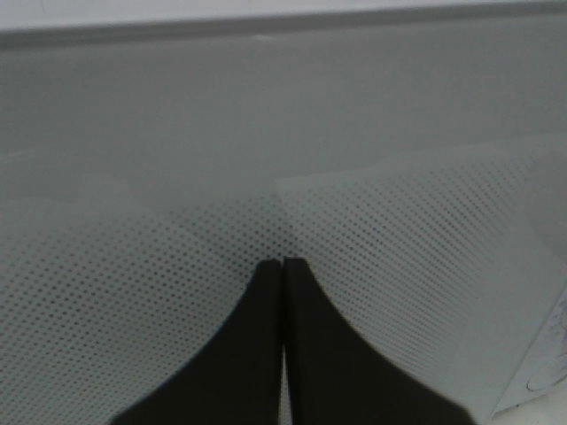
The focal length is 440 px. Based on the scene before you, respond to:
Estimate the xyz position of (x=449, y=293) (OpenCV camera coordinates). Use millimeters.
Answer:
(64, 39, 169)

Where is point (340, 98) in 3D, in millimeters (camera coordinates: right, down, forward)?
(16, -25, 115)

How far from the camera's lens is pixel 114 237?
11.3cm

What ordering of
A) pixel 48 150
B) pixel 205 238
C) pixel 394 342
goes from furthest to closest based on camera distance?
pixel 394 342
pixel 205 238
pixel 48 150

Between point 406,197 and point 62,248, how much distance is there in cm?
9.8

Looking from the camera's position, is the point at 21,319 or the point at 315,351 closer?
the point at 315,351

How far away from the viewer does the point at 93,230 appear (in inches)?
4.34

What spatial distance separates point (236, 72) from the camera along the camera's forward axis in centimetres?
10.5

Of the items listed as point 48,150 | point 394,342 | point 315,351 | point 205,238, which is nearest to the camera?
point 315,351

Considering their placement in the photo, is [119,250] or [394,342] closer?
[119,250]

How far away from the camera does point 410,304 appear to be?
16.4 cm

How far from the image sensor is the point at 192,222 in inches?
4.64

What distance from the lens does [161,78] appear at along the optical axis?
101 mm

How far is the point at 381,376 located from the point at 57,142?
0.273ft

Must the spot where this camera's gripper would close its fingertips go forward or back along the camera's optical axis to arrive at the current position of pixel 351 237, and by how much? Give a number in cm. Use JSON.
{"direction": "forward", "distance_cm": 1.8}

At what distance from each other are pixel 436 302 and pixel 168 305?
10.2cm

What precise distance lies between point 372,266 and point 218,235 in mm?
56

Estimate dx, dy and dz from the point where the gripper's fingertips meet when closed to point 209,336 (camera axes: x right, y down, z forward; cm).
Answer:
(-2.3, 1.4, 1.8)

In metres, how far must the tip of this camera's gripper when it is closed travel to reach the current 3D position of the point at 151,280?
0.037

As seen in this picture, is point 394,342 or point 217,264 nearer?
point 217,264

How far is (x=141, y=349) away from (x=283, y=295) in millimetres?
58

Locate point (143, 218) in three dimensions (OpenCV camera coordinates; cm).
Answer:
(-3.6, 0.6, 11.3)

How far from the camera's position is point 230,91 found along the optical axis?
0.349ft

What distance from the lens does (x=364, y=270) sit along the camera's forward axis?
148 mm

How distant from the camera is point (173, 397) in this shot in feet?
0.204

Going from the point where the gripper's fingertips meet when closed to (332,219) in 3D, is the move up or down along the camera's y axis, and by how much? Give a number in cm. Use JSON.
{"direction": "up", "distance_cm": 2.4}
